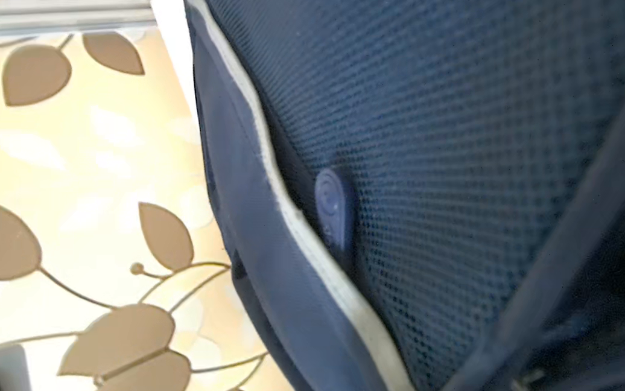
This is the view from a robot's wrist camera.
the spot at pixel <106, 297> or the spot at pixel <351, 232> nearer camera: The spot at pixel <351, 232>
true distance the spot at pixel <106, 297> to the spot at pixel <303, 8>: 628 millimetres
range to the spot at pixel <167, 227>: 679 millimetres
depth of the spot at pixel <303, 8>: 99 millimetres
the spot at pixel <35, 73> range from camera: 678 millimetres
